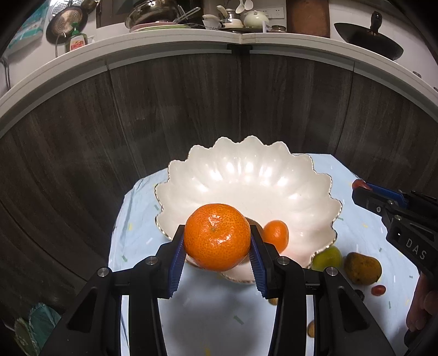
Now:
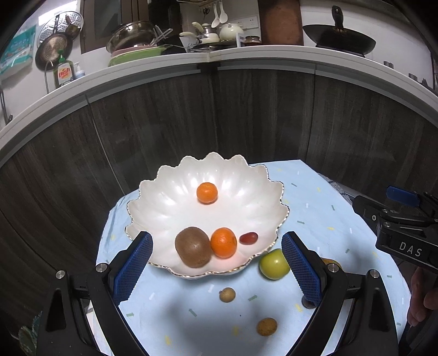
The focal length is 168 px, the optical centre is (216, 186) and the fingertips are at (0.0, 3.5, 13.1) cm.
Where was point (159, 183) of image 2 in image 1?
[190, 165]
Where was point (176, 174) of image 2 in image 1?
[210, 156]
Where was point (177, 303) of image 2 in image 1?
[217, 308]
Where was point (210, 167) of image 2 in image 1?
[248, 151]
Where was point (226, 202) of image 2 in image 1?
[265, 192]
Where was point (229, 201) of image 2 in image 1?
[269, 190]
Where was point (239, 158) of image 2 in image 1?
[281, 145]
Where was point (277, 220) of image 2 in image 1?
[327, 214]
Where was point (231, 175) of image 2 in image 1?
[272, 163]
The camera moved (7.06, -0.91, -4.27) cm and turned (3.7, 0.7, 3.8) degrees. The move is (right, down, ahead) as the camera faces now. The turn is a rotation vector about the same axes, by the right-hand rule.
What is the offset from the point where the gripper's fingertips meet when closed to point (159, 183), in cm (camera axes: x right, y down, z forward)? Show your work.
Match in image 1: (190, 165)
Lens distortion: too large to triangulate
Depth by eye ≈ 35.0 cm
Right of the camera ≈ -12.5 cm
Down from the camera ≈ -0.6 cm
From the fingertips = (right, down, depth) − fingertips = (-12.5, -0.6, 35.0) − (0.0, 3.5, 13.1) = (-12.5, -4.1, 21.9) cm
Between the fingers? no
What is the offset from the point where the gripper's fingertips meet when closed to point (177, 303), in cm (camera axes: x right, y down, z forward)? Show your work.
Match in image 1: (217, 308)
Lens distortion: too large to triangulate
Depth by eye ≈ 20.2 cm
Right of the camera ≈ -5.9 cm
Down from the camera ≈ 17.4 cm
From the fingertips = (right, down, depth) − fingertips = (-5.9, 17.4, 20.2) − (0.0, 3.5, 13.1) = (-5.9, 13.9, 7.1) cm
Between the fingers? no
